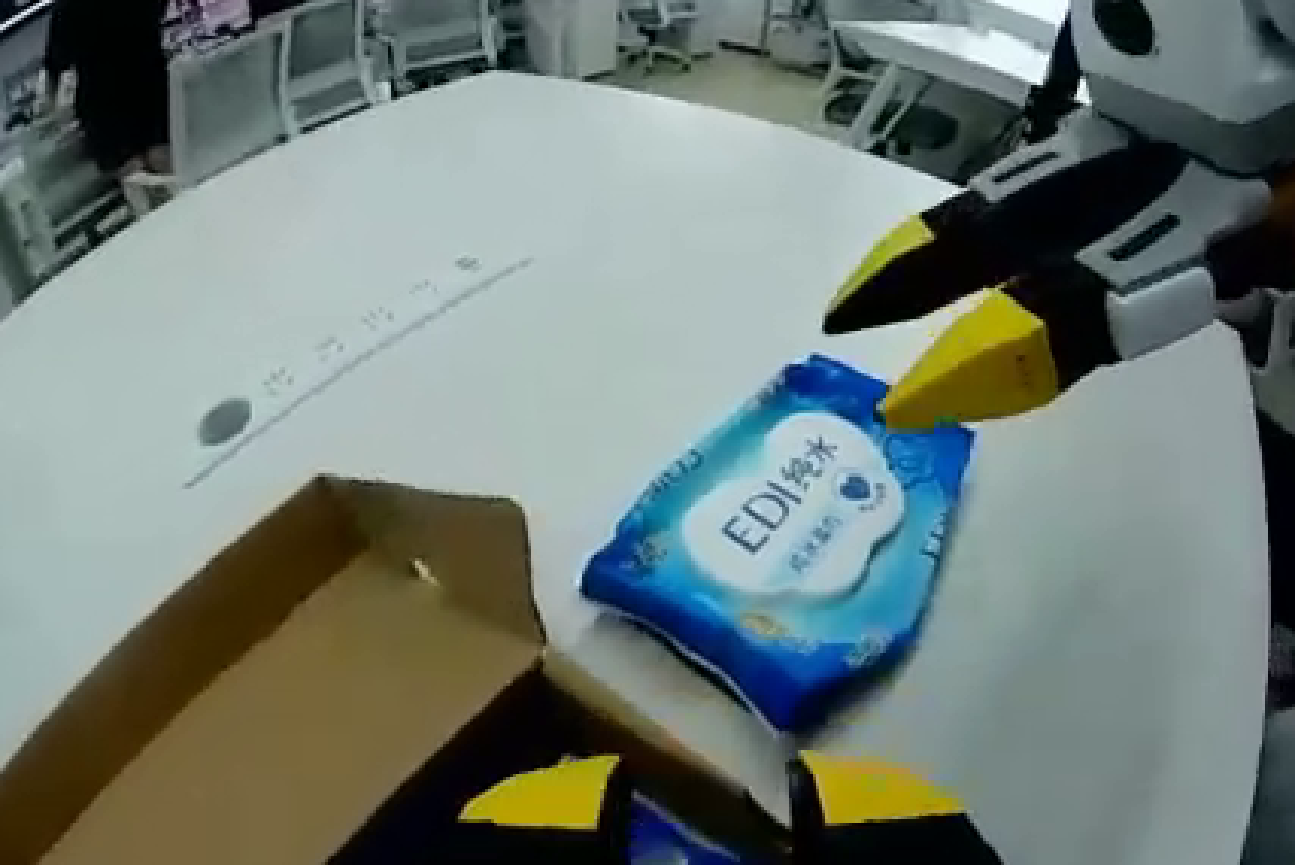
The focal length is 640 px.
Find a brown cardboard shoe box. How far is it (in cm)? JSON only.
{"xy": [250, 769], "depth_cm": 14.4}
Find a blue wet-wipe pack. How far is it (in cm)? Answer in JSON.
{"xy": [783, 550], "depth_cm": 25.1}
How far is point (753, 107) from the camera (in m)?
3.207
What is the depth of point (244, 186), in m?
0.570
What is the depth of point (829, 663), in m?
0.215
